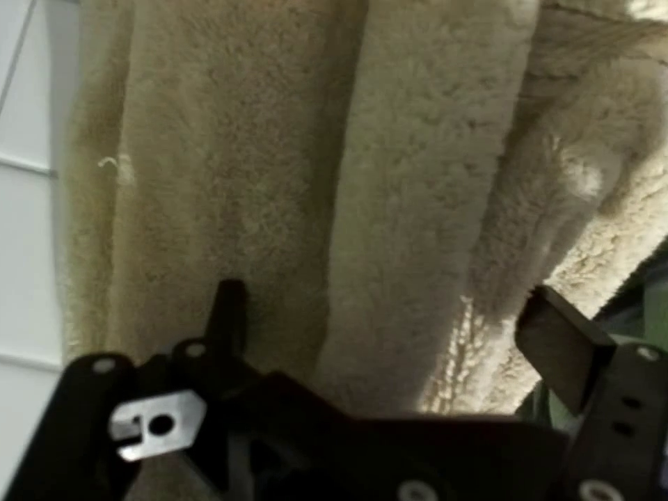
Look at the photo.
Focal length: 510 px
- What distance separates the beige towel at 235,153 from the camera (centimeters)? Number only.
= 14
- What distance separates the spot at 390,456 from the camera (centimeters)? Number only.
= 8
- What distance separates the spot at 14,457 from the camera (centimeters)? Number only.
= 18
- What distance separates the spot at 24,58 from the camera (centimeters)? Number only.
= 19
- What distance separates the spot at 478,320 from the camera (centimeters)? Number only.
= 14
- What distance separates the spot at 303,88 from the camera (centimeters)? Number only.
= 14
